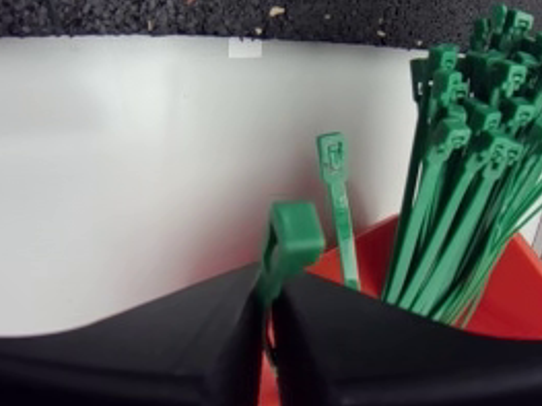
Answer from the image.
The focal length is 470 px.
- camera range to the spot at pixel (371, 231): 6.8 inches
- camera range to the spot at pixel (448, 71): 4.7 inches
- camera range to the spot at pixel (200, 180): 7.2 inches
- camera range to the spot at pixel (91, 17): 4.8 inches
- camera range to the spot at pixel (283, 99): 7.4 inches
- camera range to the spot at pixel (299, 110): 7.7 inches
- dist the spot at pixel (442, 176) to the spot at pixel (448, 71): 1.3 inches
